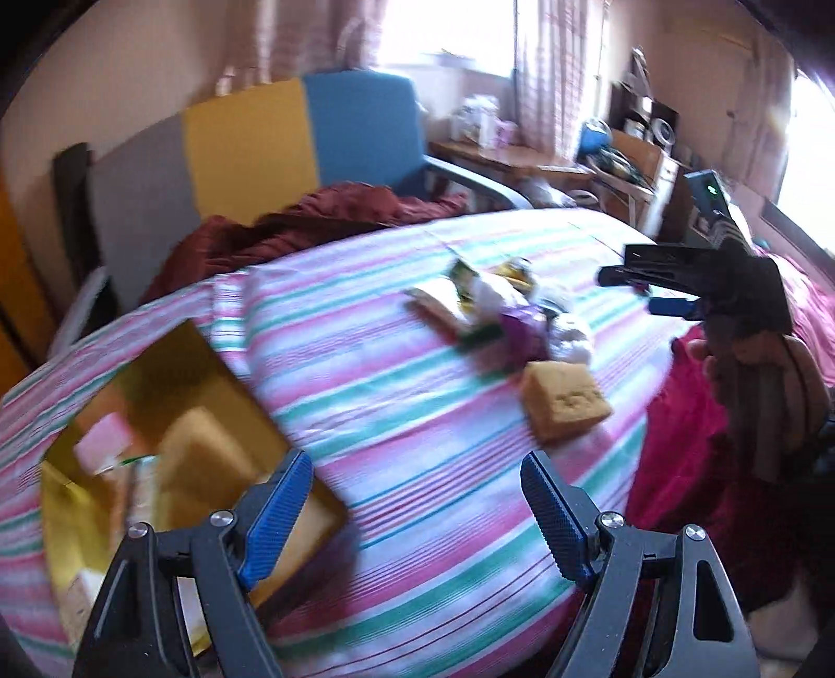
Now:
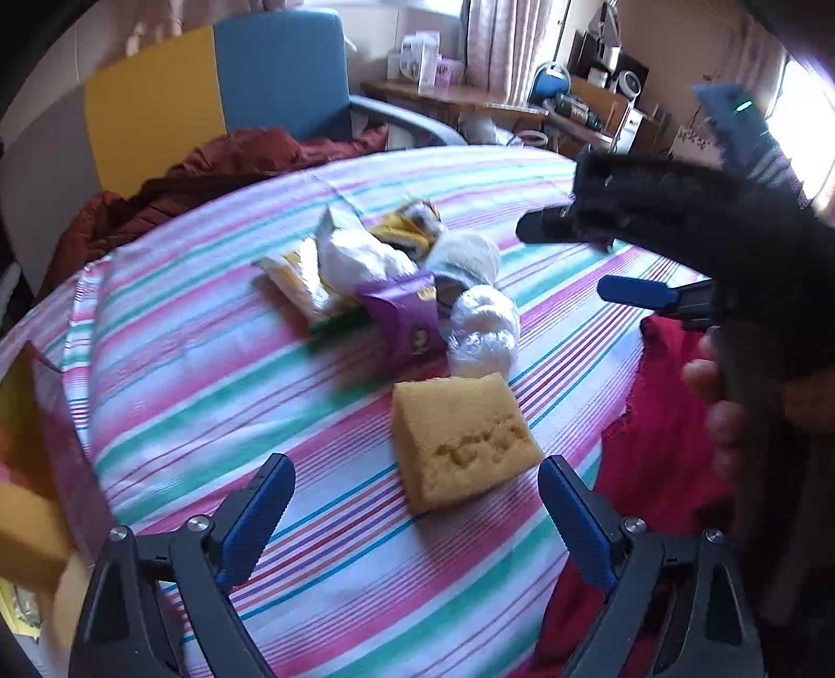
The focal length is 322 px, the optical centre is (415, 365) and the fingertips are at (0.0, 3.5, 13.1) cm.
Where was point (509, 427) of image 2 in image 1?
[592, 391]
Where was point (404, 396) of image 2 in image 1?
[535, 368]
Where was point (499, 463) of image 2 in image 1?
[589, 408]
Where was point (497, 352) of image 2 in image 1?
[581, 352]
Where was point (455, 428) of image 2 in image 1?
[566, 386]
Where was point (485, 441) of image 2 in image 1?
[582, 396]
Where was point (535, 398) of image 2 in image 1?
[604, 384]
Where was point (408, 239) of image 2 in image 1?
[516, 283]
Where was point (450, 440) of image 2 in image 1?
[563, 392]
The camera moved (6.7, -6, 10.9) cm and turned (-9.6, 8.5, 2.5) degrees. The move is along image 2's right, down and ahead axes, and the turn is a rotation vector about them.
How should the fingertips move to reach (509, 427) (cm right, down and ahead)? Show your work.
In image 1: (592, 391)
Lens distortion: large, but it mostly cancels out here
Corrected for the turn = (592, 391) rotated by (9.6, -8.5, -2.5) degrees = (534, 331)
Disparity in y = 331 - 427 = -96 px
Pixels from centre = 331 - 365 = -34 px
Depth = (focal length * move down - pixels from centre * move ahead) / disparity = (322 * (-6) - (-34) * 10.9) / (-96) = (-1932 - (-370.6)) / (-96) = -1561.4 / (-96) = 16.3 cm
Right of the camera: about 4.9 cm
Down from the camera: about 3.3 cm
From the fingertips = (right, down, depth) - fingertips = (4.9, 3.3, 16.3) - (0.0, 3.5, 13.1) = (4.9, -0.2, 3.2) cm
Between the fingers? no
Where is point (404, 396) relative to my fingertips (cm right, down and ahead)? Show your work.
In image 1: (535, 368)
Lens distortion: small
Corrected for the turn = (535, 368) rotated by (9.6, -8.5, -2.5) degrees = (483, 310)
Disparity in y = 310 - 396 = -86 px
Pixels from centre = 310 - 365 = -55 px
Depth = (focal length * move down - pixels from centre * move ahead) / disparity = (322 * (-6) - (-55) * 10.9) / (-86) = (-1932 - (-599.5)) / (-86) = -1332.5 / (-86) = 15.5 cm
Right of the camera = (x - centre x) * depth / focal length = (404 - 415) * 15.5 / 322 = -0.5 cm
Down from the camera = (y - centre y) * depth / focal length = (396 - 365) * 15.5 / 322 = 1.5 cm
From the fingertips = (right, down, depth) - fingertips = (-0.5, 1.5, 15.5) - (0.0, 3.5, 13.1) = (-0.5, -2.0, 2.4) cm
Between the fingers? no
